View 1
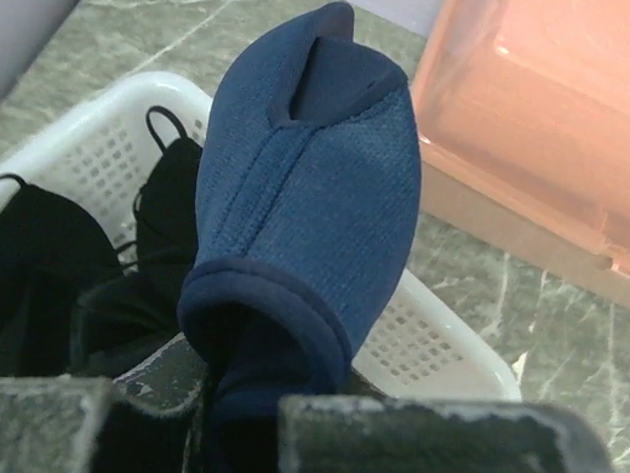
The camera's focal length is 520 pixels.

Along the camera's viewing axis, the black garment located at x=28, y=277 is 32.2cm out.
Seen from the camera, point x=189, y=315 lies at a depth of 9.0cm.
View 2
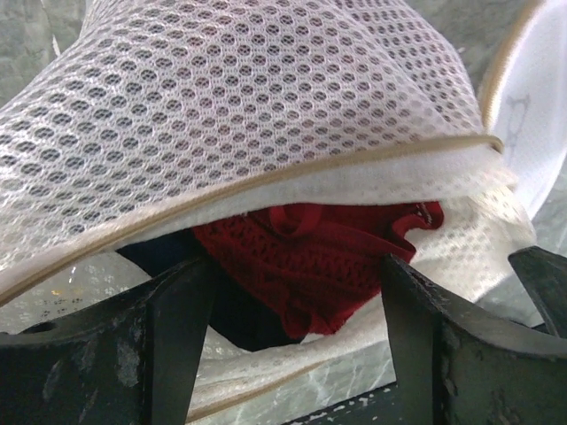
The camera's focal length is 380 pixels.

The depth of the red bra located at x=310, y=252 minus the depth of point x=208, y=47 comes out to 2.6cm.
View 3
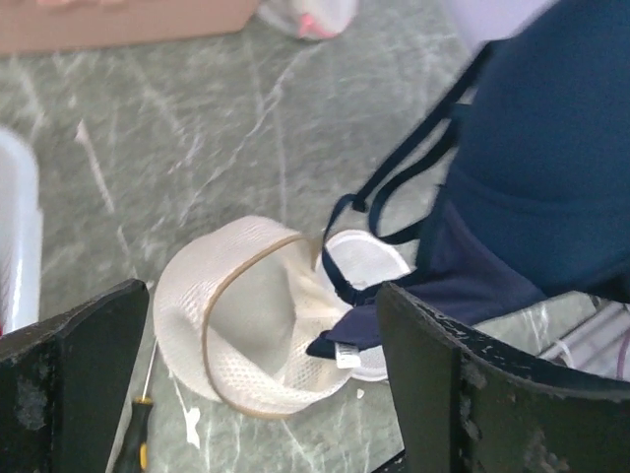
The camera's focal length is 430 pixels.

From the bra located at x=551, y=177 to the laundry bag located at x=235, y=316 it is 31.7cm.
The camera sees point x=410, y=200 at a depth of 56.4cm.
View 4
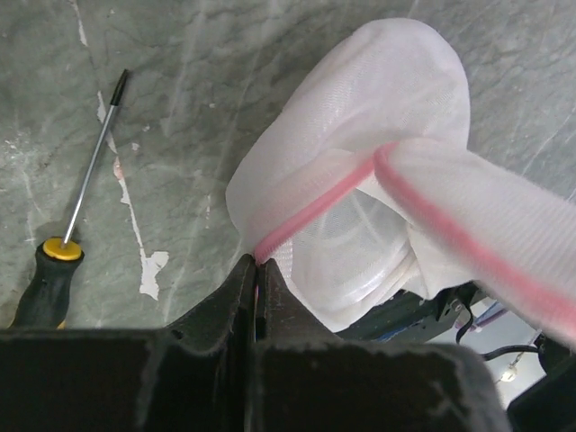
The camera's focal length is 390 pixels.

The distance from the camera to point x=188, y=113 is 16.1cm.
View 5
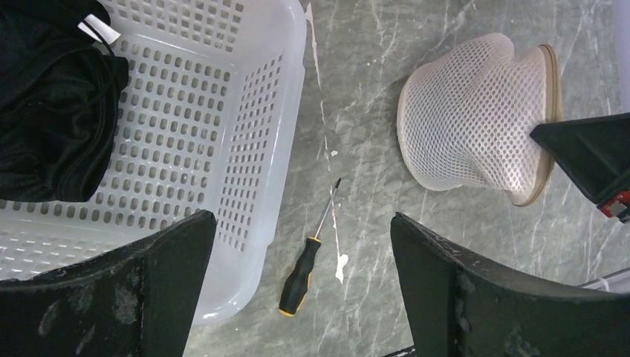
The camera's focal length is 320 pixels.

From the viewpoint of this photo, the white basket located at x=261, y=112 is 27.3cm away.
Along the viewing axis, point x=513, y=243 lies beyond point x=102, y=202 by 19.0cm.
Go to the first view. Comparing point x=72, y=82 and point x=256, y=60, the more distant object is point x=72, y=82.
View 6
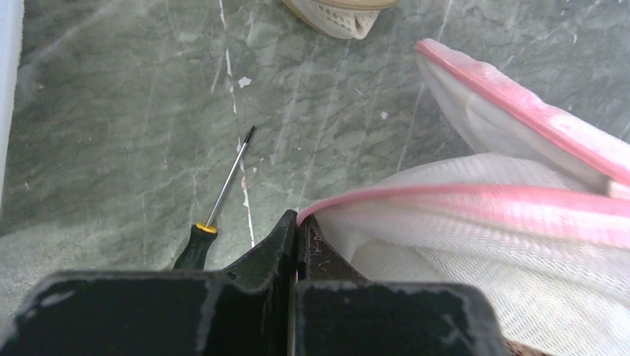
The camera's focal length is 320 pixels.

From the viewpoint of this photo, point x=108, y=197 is 20.1cm away.
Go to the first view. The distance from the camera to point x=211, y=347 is 9.1cm.
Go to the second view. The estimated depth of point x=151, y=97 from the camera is 10.4cm.
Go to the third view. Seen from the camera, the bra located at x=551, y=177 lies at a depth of 16.5cm.
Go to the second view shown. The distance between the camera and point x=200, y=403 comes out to 14.1cm.
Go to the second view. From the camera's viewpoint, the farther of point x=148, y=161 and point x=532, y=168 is point x=532, y=168.
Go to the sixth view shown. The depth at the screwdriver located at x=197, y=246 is 21.0cm.
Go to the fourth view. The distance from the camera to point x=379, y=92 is 17.5cm.
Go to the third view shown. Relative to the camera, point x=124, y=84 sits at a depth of 43.3cm.
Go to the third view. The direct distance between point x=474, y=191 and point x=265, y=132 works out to 34.1cm.
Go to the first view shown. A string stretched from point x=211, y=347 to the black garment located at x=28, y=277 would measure 28.3cm.
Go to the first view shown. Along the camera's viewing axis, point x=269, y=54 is 12.8cm out.
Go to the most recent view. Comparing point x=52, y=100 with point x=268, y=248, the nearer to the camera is point x=268, y=248.
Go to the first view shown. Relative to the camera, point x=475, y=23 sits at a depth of 32.8cm.
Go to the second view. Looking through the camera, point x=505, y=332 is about 7.0cm away.
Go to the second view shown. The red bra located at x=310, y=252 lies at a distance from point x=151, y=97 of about 7.0cm.
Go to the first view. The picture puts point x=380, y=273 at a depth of 10.7cm.
